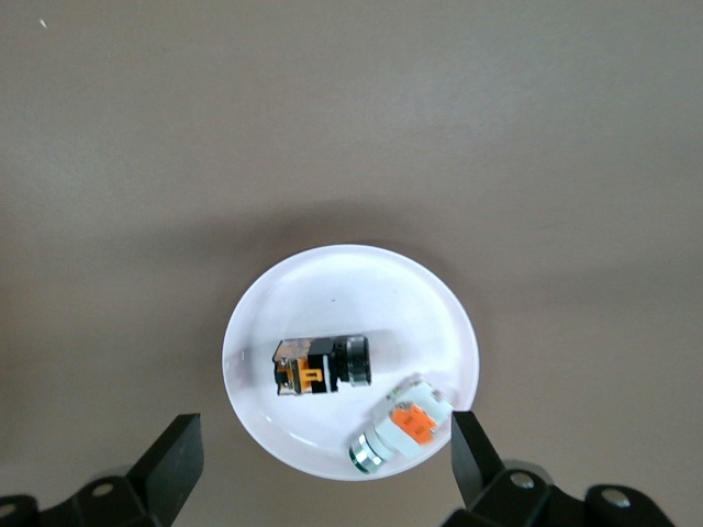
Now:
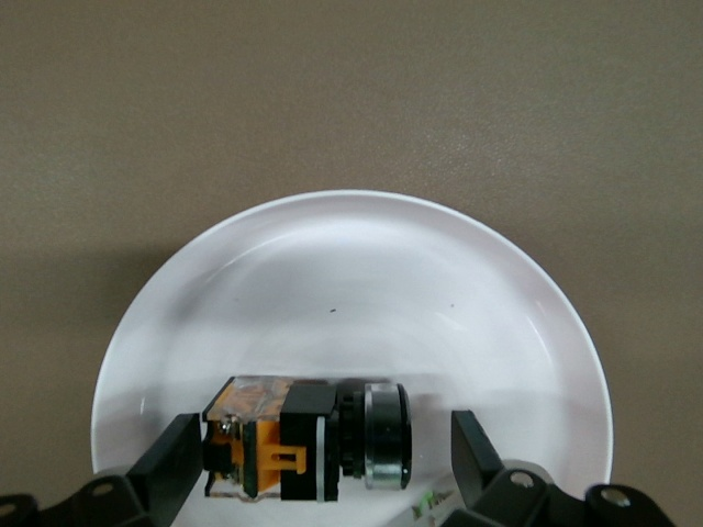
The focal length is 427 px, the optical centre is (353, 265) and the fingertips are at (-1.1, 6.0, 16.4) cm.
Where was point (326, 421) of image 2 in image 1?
[328, 357]
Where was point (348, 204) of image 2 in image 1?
[335, 249]
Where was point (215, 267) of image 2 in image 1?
[270, 286]
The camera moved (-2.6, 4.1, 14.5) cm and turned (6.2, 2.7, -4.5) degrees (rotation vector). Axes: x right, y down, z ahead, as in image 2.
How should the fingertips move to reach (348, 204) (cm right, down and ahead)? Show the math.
Same point in image 1: (335, 249)
Lens distortion: small
Corrected for the turn = (335, 249) rotated by (-6.2, -2.7, 4.5) degrees = (314, 293)
Parallax in y = 293 - 204 = 89 px
Pixels from centre = 293 - 265 = 28 px
Depth = (focal length * move down - pixels from centre * move ahead) / parallax = (427 * 4.1 - 28 * 14.5) / 89 = (1750.7 - 406) / 89 = 1344.7 / 89 = 15.1 cm
Right of the camera = (x - centre x) * depth / focal length = (348 - 353) * 15.1 / 427 = -0.2 cm
Down from the camera = (y - centre y) * depth / focal length = (204 - 265) * 15.1 / 427 = -2.2 cm
Offset = (right, down, depth) - fingertips = (-0.2, -2.2, 15.1) - (-1.1, 6.0, 16.4) = (0.9, -8.2, -1.3) cm
Between the fingers? no
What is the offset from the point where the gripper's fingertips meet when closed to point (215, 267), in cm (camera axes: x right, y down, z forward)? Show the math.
Same point in image 1: (270, 286)
Lens distortion: small
Corrected for the turn = (270, 286) rotated by (-6.2, -2.7, 4.5) degrees = (245, 326)
Parallax in y = 326 - 267 = 59 px
Pixels from centre = 326 - 265 = 61 px
Depth = (focal length * move down - pixels from centre * move ahead) / parallax = (427 * 4.1 - 61 * 14.5) / 59 = (1750.7 - 884.5) / 59 = 866.2 / 59 = 14.7 cm
Right of the camera = (x - centre x) * depth / focal length = (215 - 353) * 14.7 / 427 = -4.8 cm
Down from the camera = (y - centre y) * depth / focal length = (267 - 265) * 14.7 / 427 = 0.1 cm
Offset = (right, down, depth) - fingertips = (-4.8, 0.1, 14.7) - (-1.1, 6.0, 16.4) = (-3.7, -5.9, -1.7) cm
Between the fingers? no
